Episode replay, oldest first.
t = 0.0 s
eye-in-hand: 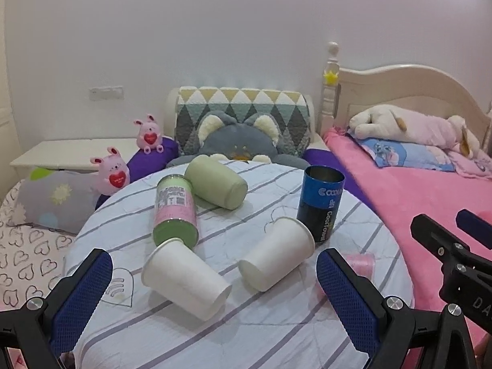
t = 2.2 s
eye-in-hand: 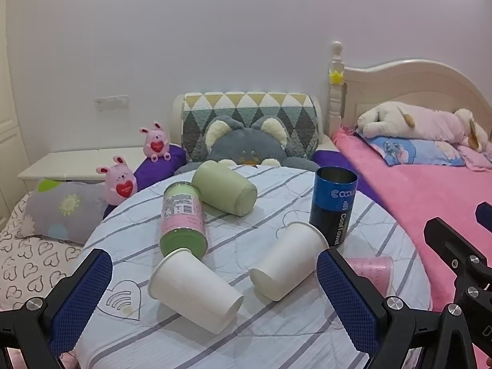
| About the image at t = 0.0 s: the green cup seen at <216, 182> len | 5 in. |
